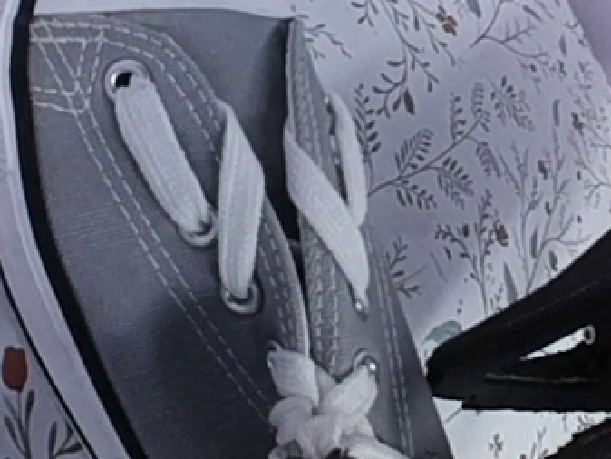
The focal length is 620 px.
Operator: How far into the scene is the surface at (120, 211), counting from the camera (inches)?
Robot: 4.6 inches, roughly.
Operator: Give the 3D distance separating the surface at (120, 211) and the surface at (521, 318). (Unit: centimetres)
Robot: 9.1 centimetres or so.
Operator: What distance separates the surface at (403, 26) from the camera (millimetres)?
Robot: Roughly 273 millimetres from the viewpoint.
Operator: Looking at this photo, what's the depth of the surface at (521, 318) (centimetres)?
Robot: About 13.6 centimetres.
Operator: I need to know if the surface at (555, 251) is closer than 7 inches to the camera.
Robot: no
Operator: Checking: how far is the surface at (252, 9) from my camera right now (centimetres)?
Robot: Estimated at 13.7 centimetres.
